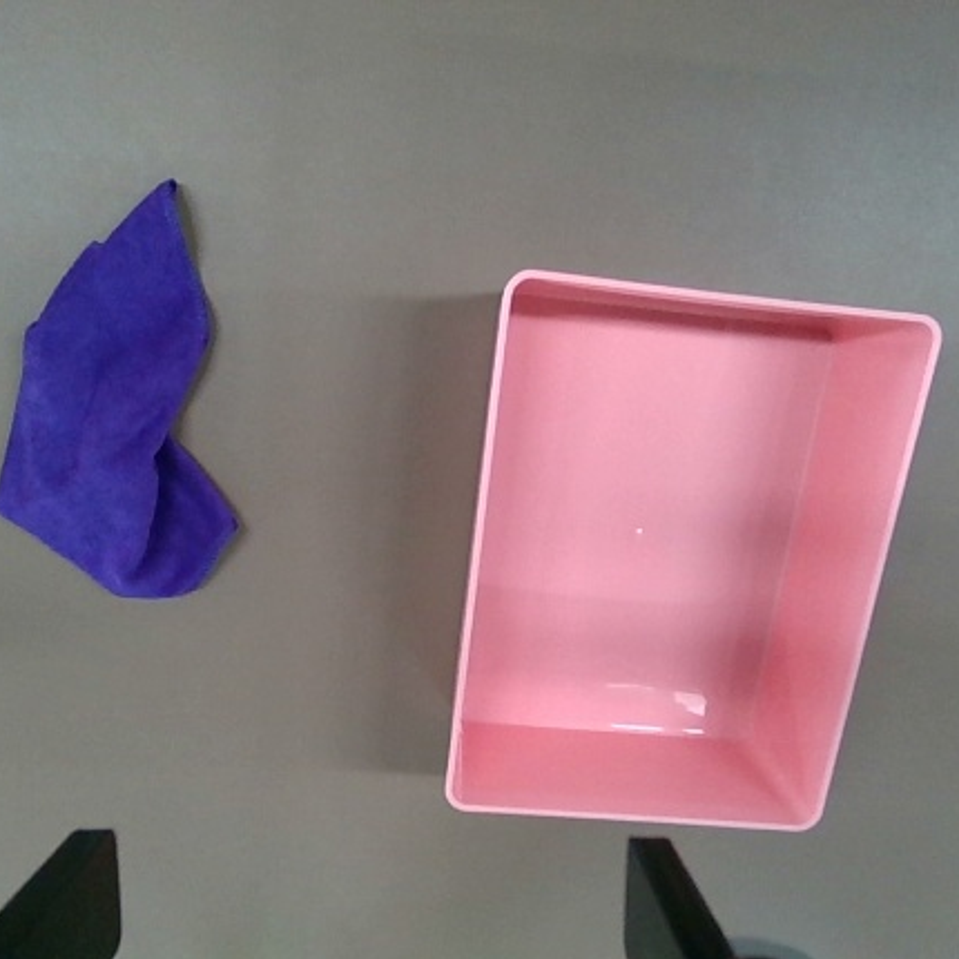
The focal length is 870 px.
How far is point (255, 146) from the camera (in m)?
0.517
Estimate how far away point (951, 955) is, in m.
0.701
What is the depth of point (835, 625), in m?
0.541
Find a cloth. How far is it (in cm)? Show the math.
Location: (117, 436)
Endpoints: (81, 255), (125, 596)
Span in the image = sqrt((125 - 81)^2 + (596 - 255)^2) = 344 px
Real span ≈ 21.9 cm
Depth = focal length * real span / span in the image = 870 * 21.9 / 344 = 55.4 cm
